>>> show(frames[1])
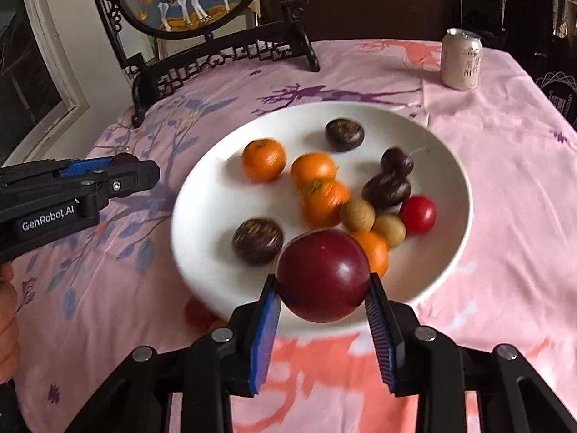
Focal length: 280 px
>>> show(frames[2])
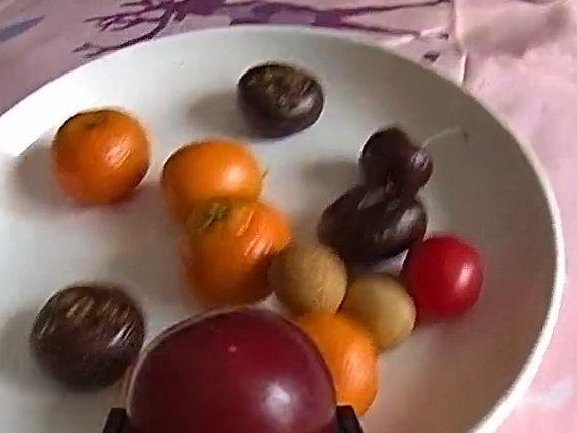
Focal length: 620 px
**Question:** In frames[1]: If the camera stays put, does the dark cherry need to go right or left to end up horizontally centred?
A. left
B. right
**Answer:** A

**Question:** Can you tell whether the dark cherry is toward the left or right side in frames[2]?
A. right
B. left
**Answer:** A

